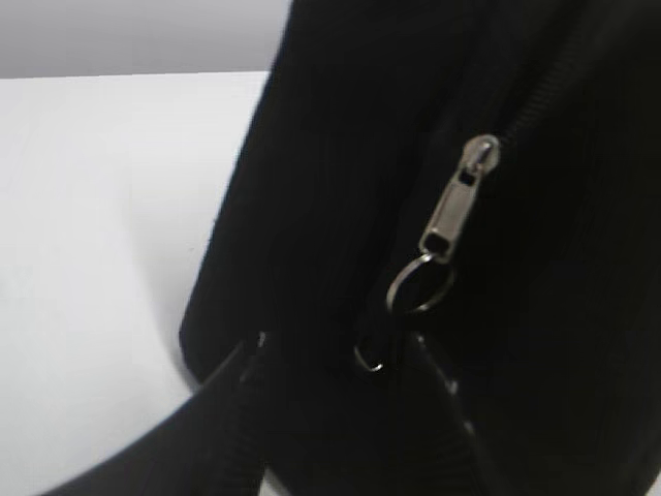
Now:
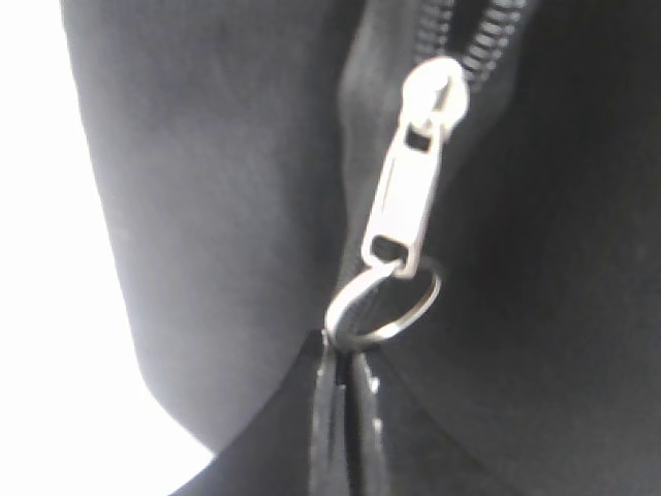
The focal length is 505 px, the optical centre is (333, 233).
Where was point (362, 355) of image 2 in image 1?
on the gripper
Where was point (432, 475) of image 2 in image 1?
on the gripper
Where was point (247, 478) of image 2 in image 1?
on the gripper
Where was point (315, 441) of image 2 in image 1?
on the gripper
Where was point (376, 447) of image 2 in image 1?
on the gripper
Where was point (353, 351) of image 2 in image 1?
on the gripper
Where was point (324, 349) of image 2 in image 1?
on the gripper
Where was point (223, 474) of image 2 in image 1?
on the gripper
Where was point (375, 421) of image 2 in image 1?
on the gripper
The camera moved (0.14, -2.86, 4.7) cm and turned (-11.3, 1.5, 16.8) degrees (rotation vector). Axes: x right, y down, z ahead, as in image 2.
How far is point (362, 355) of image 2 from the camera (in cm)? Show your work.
Same point in image 1: it moves with the camera, so can't triangulate
Estimated depth ≈ 10.2 cm
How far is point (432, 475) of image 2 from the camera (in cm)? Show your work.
Same point in image 1: it moves with the camera, so can't triangulate
Estimated depth ≈ 6.6 cm
